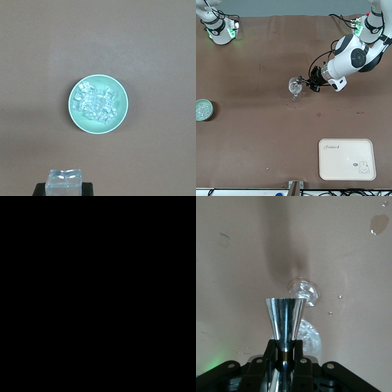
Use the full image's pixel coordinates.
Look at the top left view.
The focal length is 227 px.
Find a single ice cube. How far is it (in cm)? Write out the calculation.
Location: (64, 189)
Opposite edges: (45, 190), (81, 190)
Size in pixels = 81 - 45 = 36 px
Actual size ≈ 2.4 cm
Depth = focal length · actual size / size in pixels = 227 · 2.4 / 36 = 15.1 cm
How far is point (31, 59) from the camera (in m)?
0.539
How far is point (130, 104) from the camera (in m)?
0.565
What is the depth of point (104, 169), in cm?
58.7
